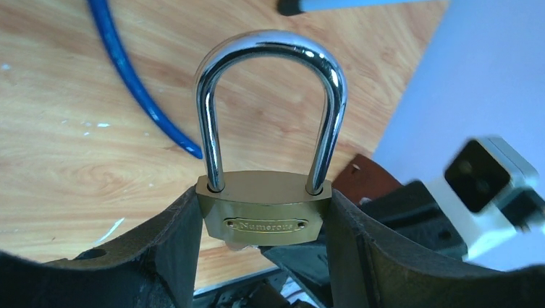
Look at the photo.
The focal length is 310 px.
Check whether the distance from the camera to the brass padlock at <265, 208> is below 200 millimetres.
Yes

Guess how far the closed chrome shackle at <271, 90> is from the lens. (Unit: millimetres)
367 millimetres

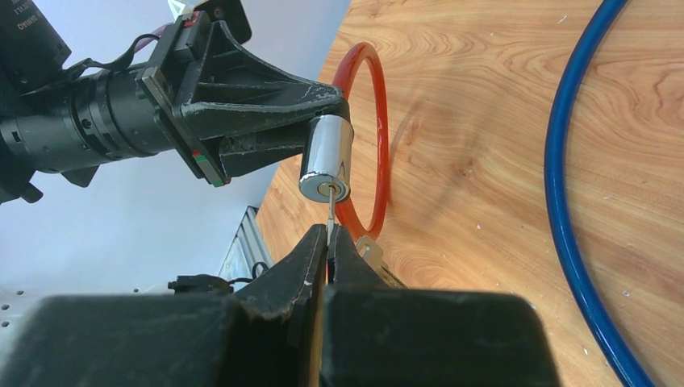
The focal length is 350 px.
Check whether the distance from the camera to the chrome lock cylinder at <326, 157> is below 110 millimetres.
No

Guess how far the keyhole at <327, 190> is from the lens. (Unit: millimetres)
166 millimetres

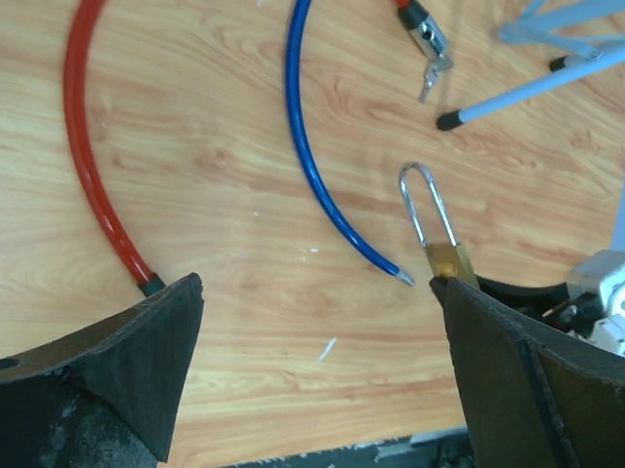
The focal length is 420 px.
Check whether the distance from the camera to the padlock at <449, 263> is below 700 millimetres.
Yes

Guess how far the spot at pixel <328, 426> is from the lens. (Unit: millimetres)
444 millimetres

